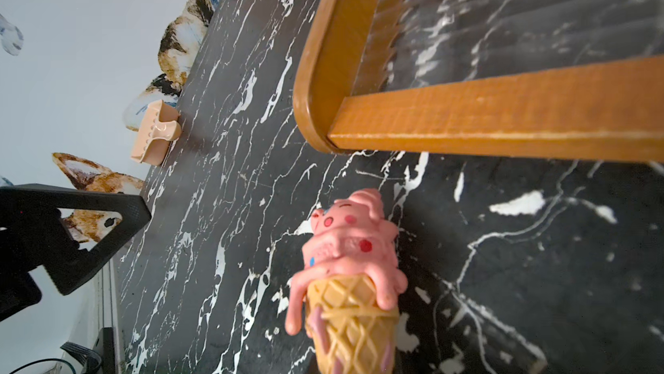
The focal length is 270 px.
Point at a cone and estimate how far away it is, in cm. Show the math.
Location: (361, 326)
Edges: (316, 354), (394, 354)
Size in pixels = 394 - 316 = 78 px
Actual size ≈ 2.2 cm
Distance from the camera = focal length * actual size / size in pixels = 270 * 2.2 / 78 = 7.6 cm
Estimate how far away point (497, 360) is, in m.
0.08
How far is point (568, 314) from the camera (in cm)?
7.2
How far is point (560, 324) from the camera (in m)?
0.07
